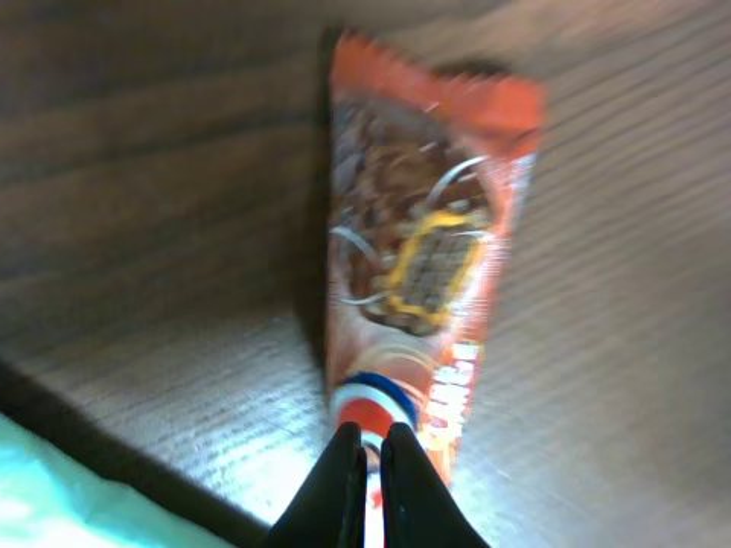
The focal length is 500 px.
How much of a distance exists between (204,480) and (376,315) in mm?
63

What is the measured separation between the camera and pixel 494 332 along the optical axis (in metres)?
0.14

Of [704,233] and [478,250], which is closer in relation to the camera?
[478,250]

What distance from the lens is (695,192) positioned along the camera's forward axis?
145mm

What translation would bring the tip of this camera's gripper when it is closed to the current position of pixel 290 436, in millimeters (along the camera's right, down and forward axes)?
(-19, 8, 34)

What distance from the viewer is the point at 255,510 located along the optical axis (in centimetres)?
12.9

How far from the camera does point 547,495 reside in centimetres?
14.7

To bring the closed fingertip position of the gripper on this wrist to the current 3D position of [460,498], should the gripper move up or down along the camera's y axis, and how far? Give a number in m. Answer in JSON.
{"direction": "down", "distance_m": 0.031}

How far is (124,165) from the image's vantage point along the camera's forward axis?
0.11 meters

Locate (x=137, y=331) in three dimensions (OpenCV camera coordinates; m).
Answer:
(-0.054, 0.014, 0.118)

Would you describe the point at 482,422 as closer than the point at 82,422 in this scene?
No

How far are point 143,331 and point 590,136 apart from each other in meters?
0.13

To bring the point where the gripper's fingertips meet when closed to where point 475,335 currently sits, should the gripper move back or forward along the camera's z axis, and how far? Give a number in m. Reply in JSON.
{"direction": "forward", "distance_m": 0.023}

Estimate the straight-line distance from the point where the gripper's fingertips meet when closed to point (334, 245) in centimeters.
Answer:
4.4

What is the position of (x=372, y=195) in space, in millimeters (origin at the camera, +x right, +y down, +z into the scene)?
(2, -18, 111)

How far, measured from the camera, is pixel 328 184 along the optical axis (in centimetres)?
12.2

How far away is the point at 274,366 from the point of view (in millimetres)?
126

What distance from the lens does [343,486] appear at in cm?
7.0

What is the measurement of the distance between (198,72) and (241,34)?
0.52 inches

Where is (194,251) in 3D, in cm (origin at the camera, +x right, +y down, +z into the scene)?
(-4.1, -0.5, 11.9)

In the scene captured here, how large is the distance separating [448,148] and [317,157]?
3.2 cm

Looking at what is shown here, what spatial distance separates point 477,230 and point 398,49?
1.96 inches

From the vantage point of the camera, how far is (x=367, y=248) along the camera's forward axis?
0.11 metres

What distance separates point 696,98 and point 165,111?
0.14 m

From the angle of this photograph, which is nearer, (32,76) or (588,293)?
(32,76)
